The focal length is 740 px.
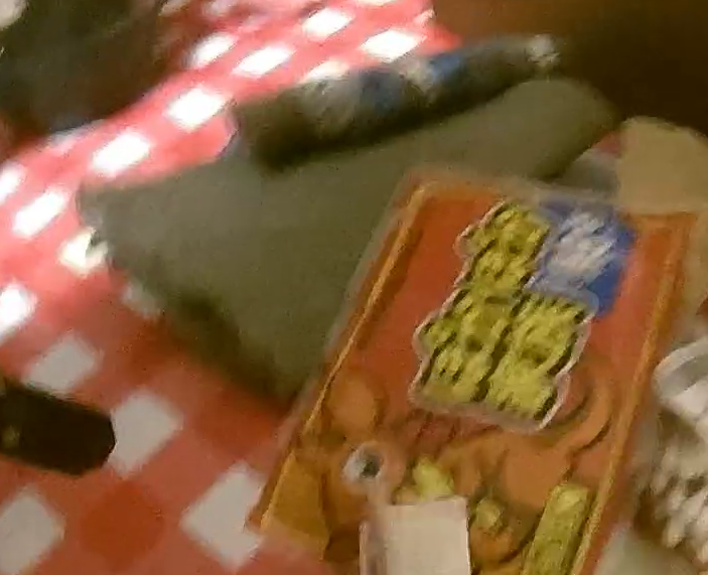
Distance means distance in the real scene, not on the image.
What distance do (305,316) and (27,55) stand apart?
0.872ft

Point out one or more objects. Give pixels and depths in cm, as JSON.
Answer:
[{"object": "orange packet", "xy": [491, 370], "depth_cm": 22.3}]

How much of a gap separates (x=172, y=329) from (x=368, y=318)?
8.8cm

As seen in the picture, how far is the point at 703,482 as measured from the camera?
194 mm

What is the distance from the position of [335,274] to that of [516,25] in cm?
20.6

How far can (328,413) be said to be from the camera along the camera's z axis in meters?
0.235

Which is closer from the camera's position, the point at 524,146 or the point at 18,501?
the point at 18,501

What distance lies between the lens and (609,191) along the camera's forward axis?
281 mm

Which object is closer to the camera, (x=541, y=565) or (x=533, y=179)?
(x=541, y=565)

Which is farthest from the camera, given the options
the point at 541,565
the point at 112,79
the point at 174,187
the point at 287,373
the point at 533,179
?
the point at 112,79

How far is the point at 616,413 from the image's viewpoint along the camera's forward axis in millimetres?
203

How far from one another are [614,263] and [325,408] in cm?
10.3

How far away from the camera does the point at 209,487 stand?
0.773ft

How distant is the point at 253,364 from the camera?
10.13 inches

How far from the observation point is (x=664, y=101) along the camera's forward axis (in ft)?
1.032

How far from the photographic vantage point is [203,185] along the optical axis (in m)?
0.308

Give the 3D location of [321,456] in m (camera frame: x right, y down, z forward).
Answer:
(-0.010, 0.052, 0.227)

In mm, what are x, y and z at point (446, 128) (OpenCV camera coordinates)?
(37, -65, 301)
